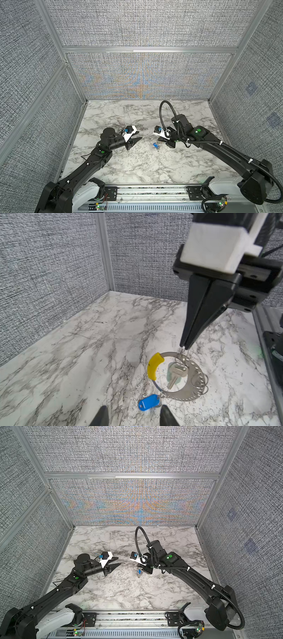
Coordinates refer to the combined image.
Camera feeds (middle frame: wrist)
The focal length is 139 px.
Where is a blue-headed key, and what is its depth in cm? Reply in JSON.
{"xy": [149, 402], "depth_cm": 30.9}
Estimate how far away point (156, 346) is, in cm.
44.7
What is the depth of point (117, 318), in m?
0.595
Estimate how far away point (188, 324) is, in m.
0.164
